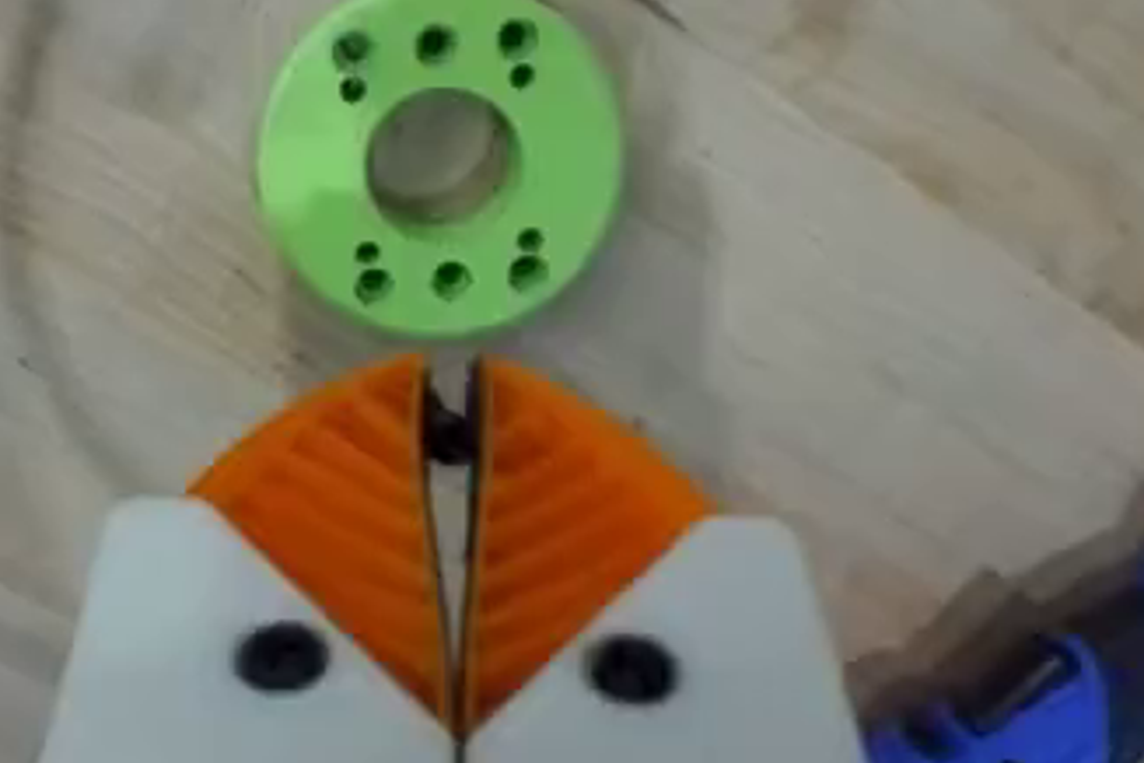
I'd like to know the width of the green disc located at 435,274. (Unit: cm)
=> It measures about 8.7 cm.
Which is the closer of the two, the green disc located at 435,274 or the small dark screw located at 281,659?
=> The small dark screw, by the look of it.
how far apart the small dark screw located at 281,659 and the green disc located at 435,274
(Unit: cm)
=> Just about 18.3 cm.
